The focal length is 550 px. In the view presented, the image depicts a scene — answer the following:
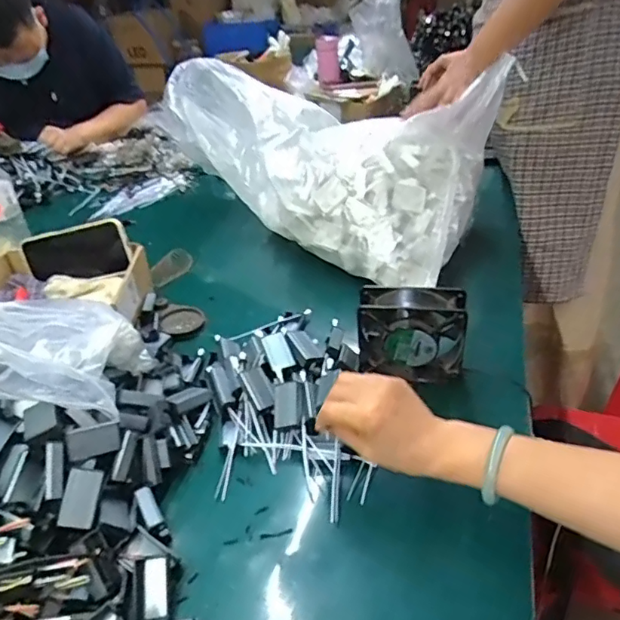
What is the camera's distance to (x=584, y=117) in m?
0.96

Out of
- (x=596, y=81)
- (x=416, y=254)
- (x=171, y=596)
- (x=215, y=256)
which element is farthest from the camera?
(x=215, y=256)

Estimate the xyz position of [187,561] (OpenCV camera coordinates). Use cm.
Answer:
(-11.1, 22.9, 49.6)

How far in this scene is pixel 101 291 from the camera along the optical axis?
2.575 ft

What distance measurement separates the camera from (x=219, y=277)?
1.28 metres

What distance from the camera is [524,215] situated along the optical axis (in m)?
1.03

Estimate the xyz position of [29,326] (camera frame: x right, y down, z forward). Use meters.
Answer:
(-0.305, 0.018, 0.594)

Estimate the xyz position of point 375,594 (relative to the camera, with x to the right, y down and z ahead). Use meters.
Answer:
(0.056, 0.243, 0.465)

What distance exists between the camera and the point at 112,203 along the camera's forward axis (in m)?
1.18

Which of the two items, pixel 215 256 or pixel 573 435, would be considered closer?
pixel 573 435

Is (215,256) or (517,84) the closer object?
(517,84)

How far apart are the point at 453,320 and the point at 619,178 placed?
78.4cm

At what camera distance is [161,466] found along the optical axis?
0.56m

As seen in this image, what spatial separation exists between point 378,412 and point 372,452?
4.4cm

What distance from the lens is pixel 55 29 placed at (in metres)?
1.43

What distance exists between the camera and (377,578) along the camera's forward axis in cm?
48.0

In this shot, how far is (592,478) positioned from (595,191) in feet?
2.52

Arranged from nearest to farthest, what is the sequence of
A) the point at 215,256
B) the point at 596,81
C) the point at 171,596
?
the point at 171,596
the point at 596,81
the point at 215,256

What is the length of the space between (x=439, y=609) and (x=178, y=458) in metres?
0.29

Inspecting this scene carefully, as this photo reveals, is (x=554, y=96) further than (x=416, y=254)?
Yes

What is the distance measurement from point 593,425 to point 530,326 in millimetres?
286

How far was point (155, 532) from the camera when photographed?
0.50 meters

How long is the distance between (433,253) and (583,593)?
507 millimetres
